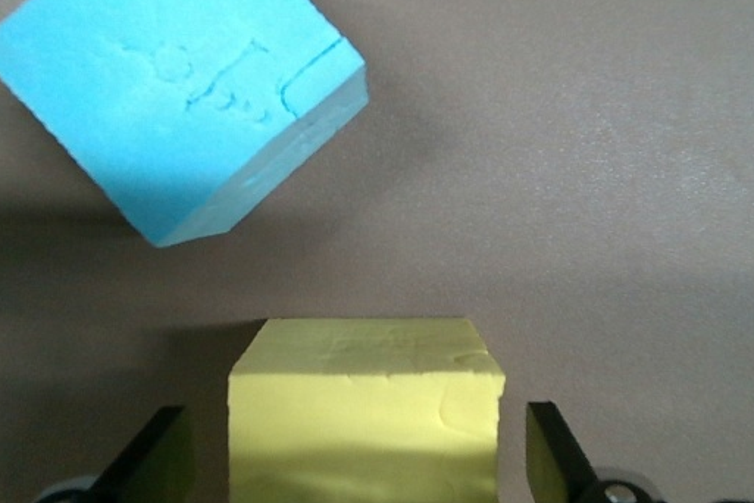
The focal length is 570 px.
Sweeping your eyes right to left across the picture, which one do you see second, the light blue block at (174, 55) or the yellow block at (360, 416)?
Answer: the light blue block
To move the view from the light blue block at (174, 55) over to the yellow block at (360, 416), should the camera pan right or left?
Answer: right
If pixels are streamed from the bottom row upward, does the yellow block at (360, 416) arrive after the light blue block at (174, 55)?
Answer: no
